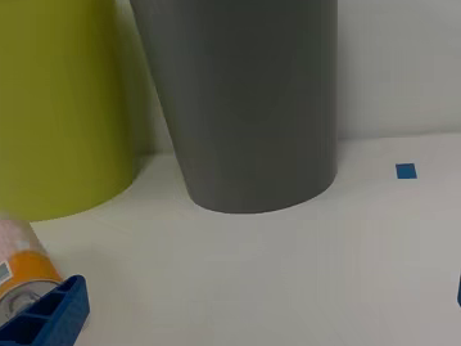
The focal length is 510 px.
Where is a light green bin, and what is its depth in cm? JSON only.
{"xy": [48, 97], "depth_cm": 46.4}
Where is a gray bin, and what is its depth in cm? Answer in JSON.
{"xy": [243, 80], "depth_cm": 41.4}
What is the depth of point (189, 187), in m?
0.503
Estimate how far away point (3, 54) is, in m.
0.436
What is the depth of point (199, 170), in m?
0.468
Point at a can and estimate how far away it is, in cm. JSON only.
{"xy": [3, 268], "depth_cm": 32.3}
